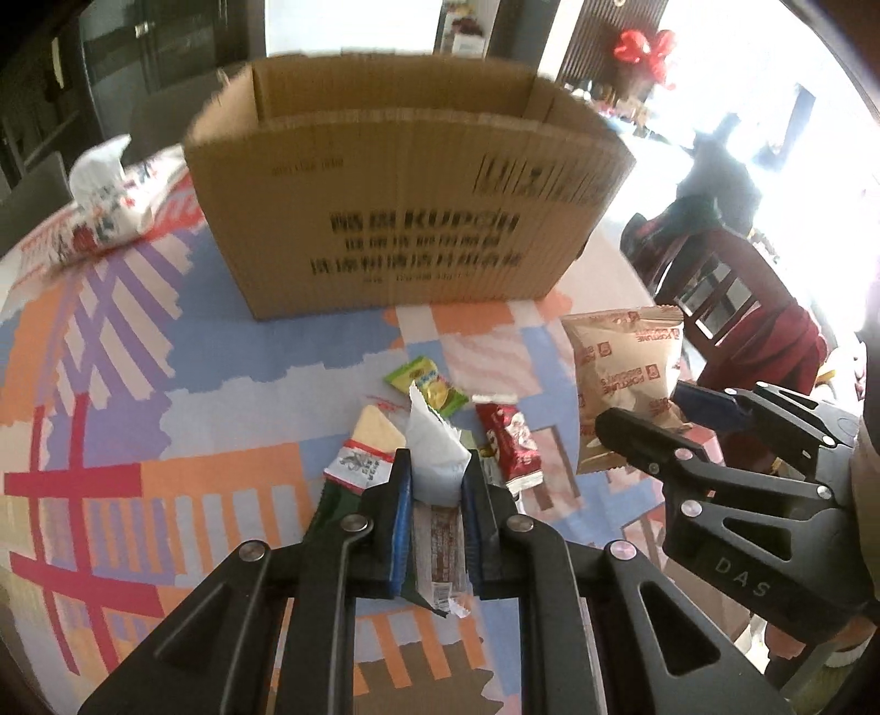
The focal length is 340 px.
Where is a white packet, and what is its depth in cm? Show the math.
Position in the image: (438, 455)
Opposite edges: (408, 448), (459, 441)
Size in the image = sqrt((459 - 408)^2 + (448 - 441)^2) = 51 px
Physical size ≈ 1.6 cm
Distance = focal length * physical size / size in the image = 340 * 1.6 / 51 = 10.7 cm
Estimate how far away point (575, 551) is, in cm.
6.7
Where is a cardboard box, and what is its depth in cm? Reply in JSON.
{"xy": [350, 180], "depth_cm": 13.3}
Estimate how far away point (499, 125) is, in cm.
11.6
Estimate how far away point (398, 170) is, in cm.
13.4
